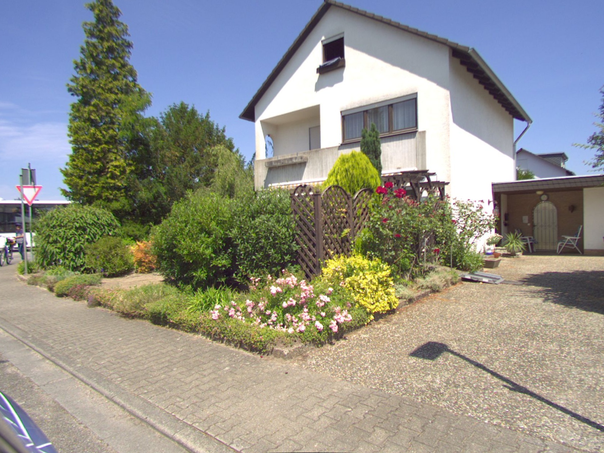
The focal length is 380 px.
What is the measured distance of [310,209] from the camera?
6.11 metres

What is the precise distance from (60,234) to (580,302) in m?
12.0

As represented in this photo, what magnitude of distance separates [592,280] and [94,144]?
18908 millimetres

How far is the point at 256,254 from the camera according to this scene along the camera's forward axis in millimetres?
6334

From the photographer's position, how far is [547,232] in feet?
50.6

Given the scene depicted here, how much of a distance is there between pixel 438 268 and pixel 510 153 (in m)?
10.9

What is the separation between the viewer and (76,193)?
1676 centimetres

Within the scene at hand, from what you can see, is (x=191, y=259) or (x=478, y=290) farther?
(x=478, y=290)

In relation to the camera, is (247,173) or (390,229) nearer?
(390,229)

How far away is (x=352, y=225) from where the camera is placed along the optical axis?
6767 mm

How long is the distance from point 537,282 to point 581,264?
14.0ft

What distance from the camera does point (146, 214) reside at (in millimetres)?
18157

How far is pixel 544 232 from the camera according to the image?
50.9 feet

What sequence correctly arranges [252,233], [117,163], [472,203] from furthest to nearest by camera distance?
[117,163], [472,203], [252,233]

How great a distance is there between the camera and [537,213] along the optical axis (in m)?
15.6

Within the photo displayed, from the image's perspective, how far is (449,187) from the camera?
34.5 feet

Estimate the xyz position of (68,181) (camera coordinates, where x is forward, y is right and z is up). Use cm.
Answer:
(1634, -996, 186)

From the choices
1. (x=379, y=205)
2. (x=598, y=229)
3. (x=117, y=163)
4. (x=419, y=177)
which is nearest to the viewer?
(x=379, y=205)

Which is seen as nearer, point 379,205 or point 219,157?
point 379,205

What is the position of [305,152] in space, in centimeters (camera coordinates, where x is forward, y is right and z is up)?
(1511, 14, 289)

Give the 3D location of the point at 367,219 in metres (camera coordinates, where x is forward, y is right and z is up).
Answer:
(6.66, 1.17, 0.12)

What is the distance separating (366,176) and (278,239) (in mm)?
2147

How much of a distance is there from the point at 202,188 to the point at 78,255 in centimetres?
789
